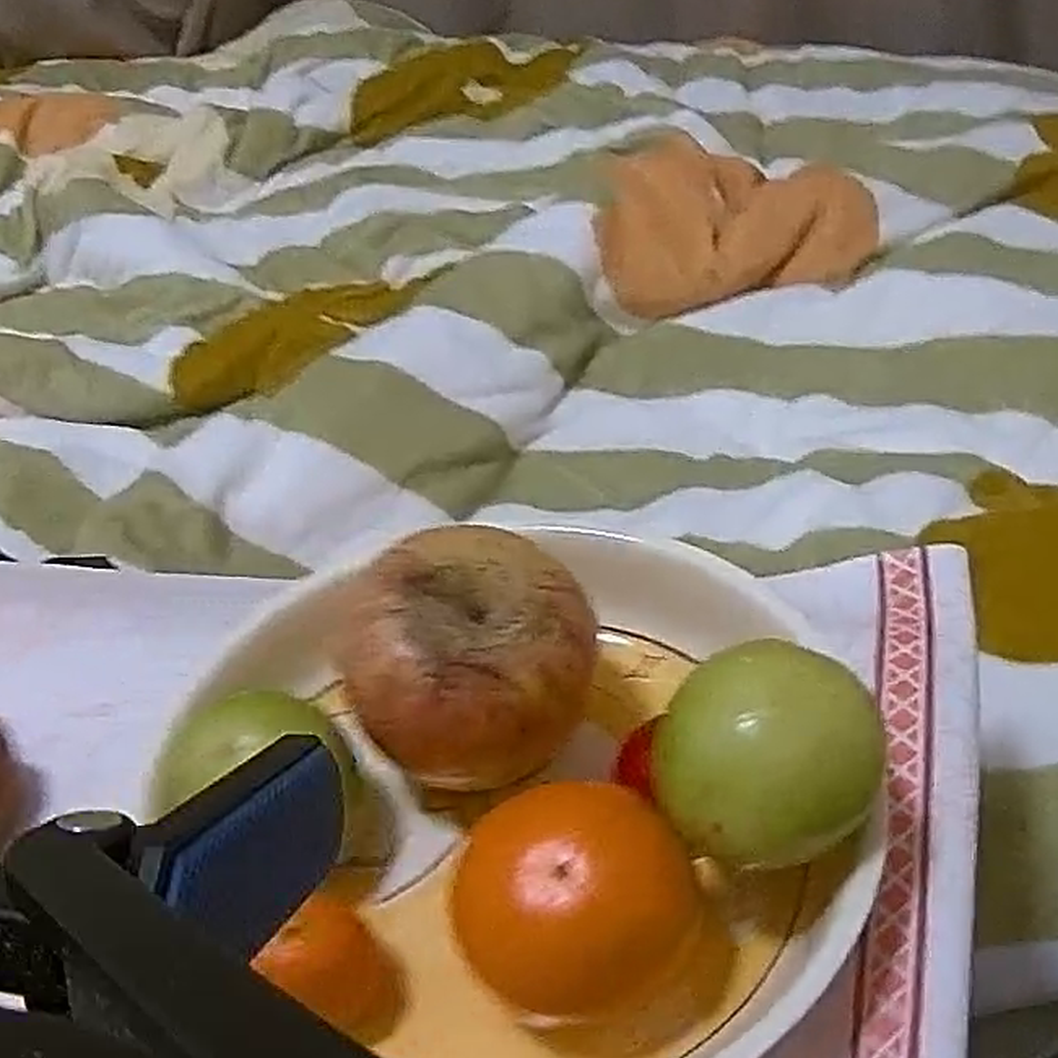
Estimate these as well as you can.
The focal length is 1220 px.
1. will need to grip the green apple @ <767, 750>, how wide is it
~5.3 cm
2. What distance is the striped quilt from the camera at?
~86.9 cm
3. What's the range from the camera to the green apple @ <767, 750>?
~26.6 cm
